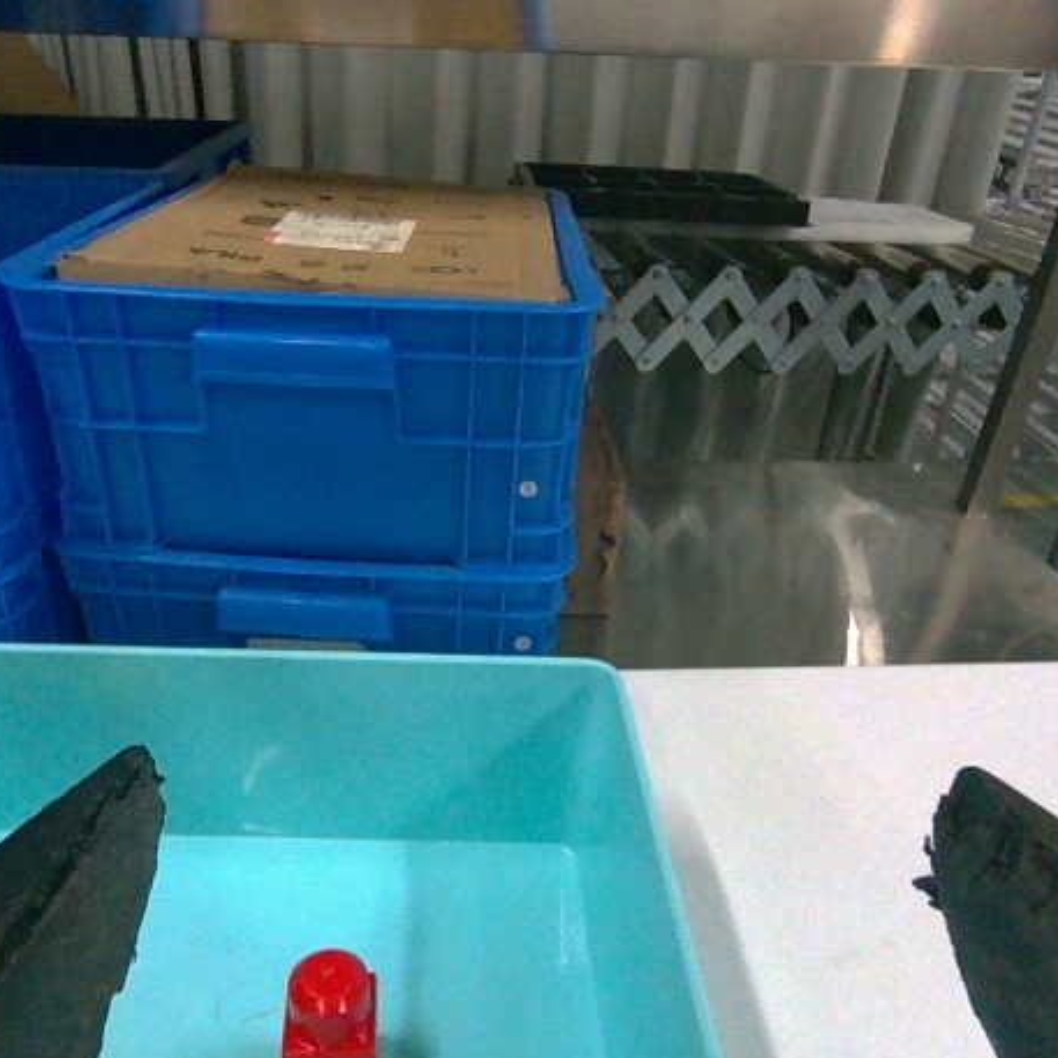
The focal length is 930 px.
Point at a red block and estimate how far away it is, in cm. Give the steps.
Position in the image: (332, 1036)
Edges: (283, 1030), (376, 1030)
Size in pixels = 376 - 283 = 93 px
True size ≈ 3.0 cm
Depth = focal length * true size / size in pixels = 930 * 3.0 / 93 = 30.0 cm
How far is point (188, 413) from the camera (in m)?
0.51
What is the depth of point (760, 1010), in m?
0.36
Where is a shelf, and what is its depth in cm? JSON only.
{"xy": [1052, 276], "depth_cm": 116.1}
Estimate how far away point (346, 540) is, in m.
0.55
